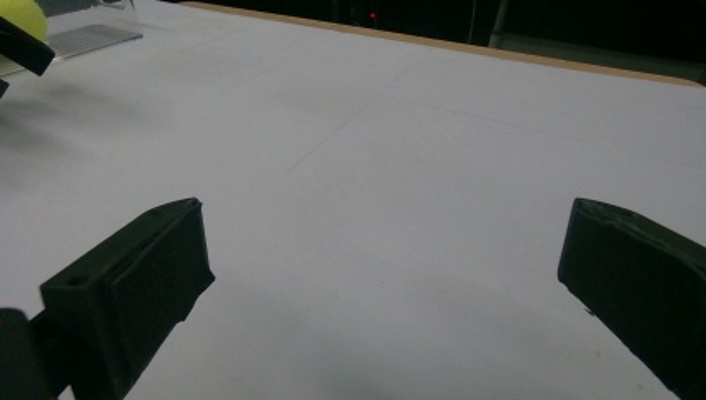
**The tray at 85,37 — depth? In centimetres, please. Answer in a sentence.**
Seen from the camera, the tray at 85,37 lies at a depth of 38.1 centimetres.

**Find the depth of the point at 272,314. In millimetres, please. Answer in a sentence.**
The z-distance from the camera to the point at 272,314 is 152 millimetres.

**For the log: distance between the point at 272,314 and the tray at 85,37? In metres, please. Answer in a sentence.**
The 3D distance between the point at 272,314 and the tray at 85,37 comes to 0.404 metres.

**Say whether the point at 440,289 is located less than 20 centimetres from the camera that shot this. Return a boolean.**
True

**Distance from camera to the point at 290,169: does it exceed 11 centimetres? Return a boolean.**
True

